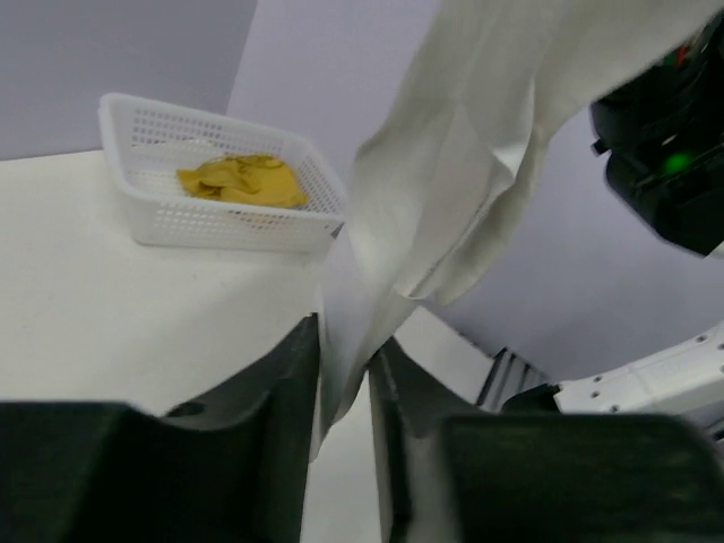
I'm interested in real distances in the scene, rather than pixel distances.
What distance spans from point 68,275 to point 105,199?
0.163 meters

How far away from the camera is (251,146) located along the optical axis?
31.27 inches

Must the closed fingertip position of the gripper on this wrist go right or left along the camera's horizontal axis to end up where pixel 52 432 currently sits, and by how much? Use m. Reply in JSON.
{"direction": "left", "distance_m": 0.019}

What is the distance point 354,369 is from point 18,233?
1.848 ft

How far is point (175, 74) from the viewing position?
73.8cm

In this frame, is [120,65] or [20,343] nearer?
[20,343]

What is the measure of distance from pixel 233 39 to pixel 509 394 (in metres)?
0.775

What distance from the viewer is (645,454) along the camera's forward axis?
0.031m

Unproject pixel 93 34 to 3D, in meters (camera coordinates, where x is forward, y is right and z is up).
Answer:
(0.590, -0.360, 0.323)

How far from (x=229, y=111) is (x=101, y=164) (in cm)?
30.3

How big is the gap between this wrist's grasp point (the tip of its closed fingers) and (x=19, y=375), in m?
0.401

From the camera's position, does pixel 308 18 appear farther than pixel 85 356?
Yes

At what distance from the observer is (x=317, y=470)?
461 mm

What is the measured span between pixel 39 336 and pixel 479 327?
0.646 metres

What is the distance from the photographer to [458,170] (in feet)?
0.325

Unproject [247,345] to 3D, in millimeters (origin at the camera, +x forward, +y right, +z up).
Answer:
(541, -138, -87)

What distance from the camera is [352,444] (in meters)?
0.503

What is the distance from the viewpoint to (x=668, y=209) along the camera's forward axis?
0.269 m

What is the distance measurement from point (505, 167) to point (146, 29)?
0.735 metres

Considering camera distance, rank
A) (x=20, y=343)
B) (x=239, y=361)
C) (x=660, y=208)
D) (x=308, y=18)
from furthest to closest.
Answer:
1. (x=308, y=18)
2. (x=239, y=361)
3. (x=20, y=343)
4. (x=660, y=208)

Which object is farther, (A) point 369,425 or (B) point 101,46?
(B) point 101,46

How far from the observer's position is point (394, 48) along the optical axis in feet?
2.286

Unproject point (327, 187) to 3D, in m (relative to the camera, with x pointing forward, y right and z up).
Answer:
(0.766, -0.057, 0.151)

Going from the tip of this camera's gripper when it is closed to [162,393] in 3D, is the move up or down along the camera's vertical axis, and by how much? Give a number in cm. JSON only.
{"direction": "down", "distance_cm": 10.3}

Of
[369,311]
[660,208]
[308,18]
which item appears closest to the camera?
[369,311]

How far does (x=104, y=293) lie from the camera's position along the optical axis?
506mm

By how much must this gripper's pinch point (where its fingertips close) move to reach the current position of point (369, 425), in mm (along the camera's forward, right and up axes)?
(383, 17, -165)
